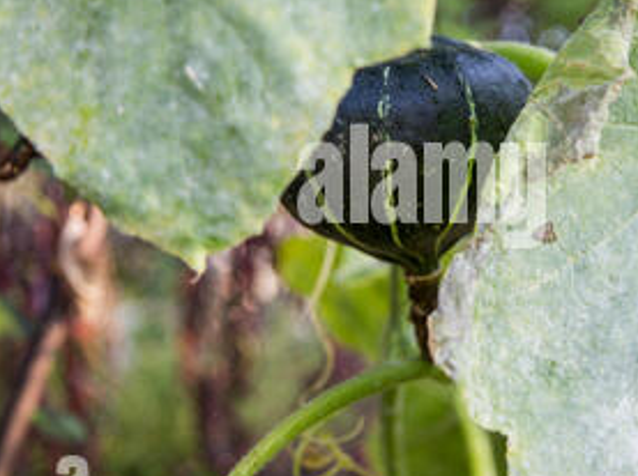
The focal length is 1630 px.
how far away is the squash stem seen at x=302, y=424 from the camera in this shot ~83.2 cm.
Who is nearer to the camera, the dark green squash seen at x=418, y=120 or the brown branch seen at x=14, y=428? The dark green squash.
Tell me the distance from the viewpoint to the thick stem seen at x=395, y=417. ~99.7 cm.
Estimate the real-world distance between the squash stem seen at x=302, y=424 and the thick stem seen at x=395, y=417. ~17.1 cm.
